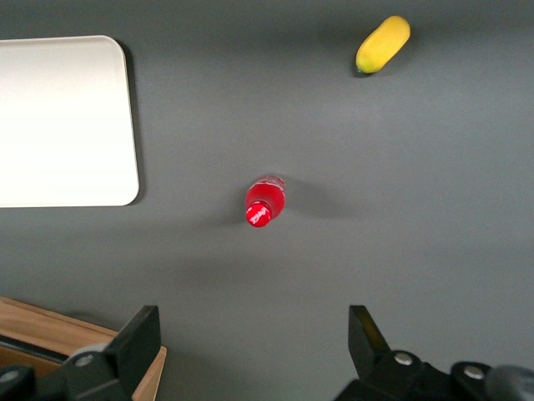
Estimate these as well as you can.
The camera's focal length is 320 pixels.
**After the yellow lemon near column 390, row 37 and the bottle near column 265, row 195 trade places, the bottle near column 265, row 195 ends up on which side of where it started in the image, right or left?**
right

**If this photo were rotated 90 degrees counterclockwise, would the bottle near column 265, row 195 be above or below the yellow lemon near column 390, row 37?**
below

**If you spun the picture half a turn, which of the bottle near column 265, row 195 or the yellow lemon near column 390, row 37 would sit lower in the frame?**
the yellow lemon

